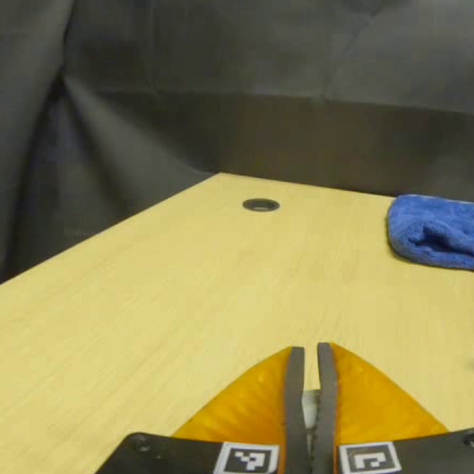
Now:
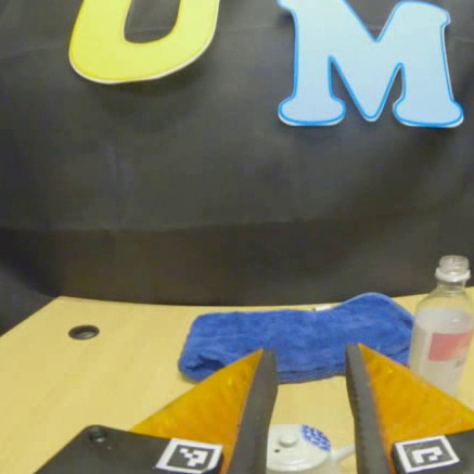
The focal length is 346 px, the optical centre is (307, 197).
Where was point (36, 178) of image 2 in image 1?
[230, 45]
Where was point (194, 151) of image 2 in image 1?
[414, 38]
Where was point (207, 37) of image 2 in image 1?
out of view
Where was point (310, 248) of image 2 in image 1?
out of view
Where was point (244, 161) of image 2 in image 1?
[461, 56]
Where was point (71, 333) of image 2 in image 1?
[245, 205]
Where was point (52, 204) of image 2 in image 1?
[246, 71]
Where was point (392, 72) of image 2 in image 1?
out of view
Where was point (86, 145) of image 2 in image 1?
[296, 18]
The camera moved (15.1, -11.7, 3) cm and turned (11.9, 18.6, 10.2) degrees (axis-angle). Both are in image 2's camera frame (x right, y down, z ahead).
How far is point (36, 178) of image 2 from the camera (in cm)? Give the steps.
In image 1: (230, 45)
Lens distortion: too large to triangulate
Depth by eye ≈ 52.7 cm
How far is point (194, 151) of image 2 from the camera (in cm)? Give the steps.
In image 1: (414, 38)
Lens distortion: too large to triangulate
Depth by eye ≈ 58.3 cm
